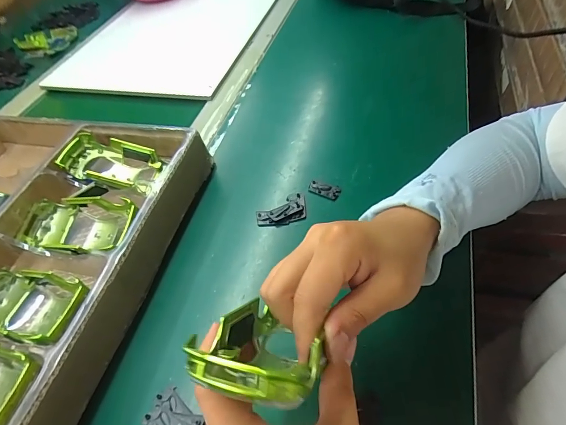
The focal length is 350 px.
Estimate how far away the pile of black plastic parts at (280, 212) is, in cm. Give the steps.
Endpoints: (256, 220), (305, 204)
Real size ~ 5.3 cm
Size in pixels = sqrt((305 - 256)**2 + (220 - 204)**2) = 52 px
Depth = focal length * real size / size in pixels = 350 * 5.3 / 52 = 35.7 cm
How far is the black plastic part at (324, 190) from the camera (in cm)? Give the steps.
Endpoints: (308, 186), (339, 194)
Real size ~ 3.4 cm
Size in pixels = sqrt((339 - 308)**2 + (194 - 186)**2) = 32 px
Depth = focal length * real size / size in pixels = 350 * 3.4 / 32 = 37.2 cm
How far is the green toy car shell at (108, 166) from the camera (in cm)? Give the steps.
Endpoints: (61, 151), (158, 174)
Real size ~ 11.4 cm
Size in pixels = sqrt((158 - 61)**2 + (174 - 151)**2) = 100 px
Depth = focal length * real size / size in pixels = 350 * 11.4 / 100 = 39.9 cm
